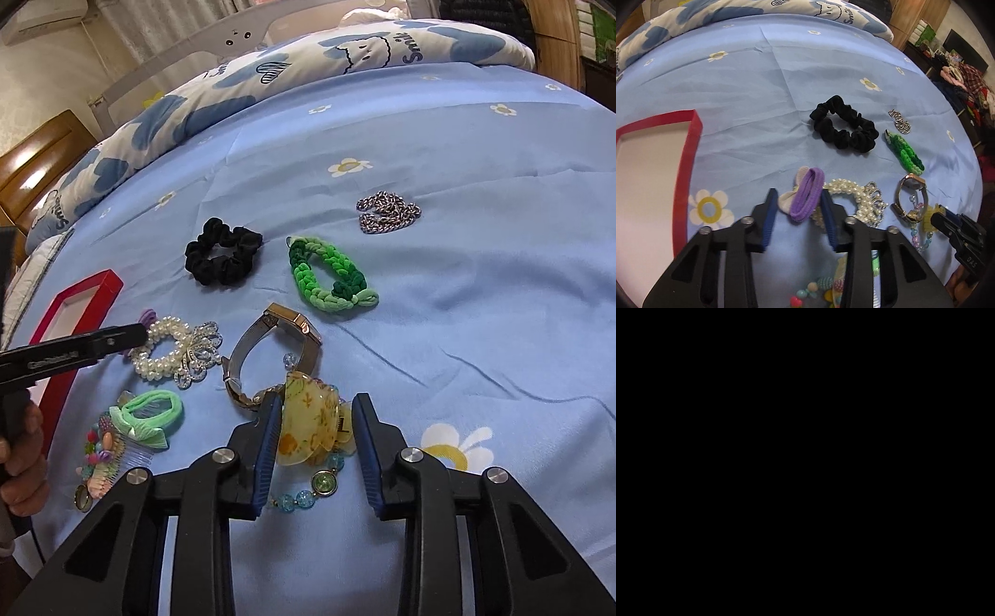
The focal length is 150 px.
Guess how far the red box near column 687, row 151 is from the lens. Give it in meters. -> About 0.112 m
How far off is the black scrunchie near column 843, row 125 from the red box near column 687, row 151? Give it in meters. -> About 0.183 m
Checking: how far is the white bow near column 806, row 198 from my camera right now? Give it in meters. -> About 0.117 m
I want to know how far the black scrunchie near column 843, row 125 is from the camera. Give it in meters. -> About 0.181 m
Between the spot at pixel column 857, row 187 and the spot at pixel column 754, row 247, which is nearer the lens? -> The spot at pixel column 754, row 247
